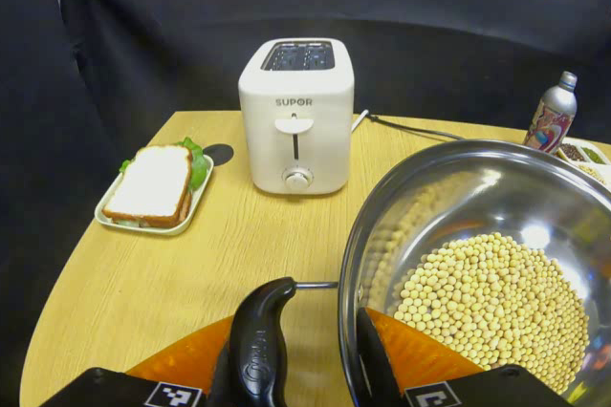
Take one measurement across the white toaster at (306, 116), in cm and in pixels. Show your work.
Physical span ≈ 11.1 cm
Opposite edges: (243, 116), (352, 116)
Span in the image = 352 - 243 = 109 px
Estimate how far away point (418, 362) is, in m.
0.086
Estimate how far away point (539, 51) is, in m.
0.471
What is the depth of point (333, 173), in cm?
35.1
